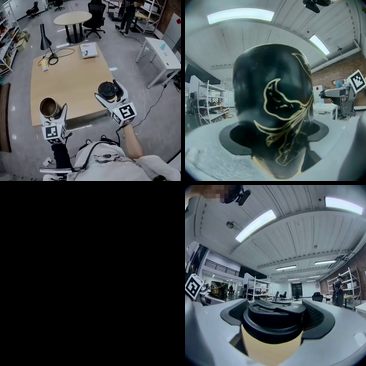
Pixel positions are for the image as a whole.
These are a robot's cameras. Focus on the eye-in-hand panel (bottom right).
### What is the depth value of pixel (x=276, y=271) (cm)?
436.0 cm

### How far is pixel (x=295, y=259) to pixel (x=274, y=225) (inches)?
70.5 in

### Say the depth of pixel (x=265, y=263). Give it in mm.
3094 mm

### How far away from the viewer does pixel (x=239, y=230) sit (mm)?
1083 mm

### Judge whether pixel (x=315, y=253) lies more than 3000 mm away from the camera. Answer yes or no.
no

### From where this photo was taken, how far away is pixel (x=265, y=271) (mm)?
4249 mm

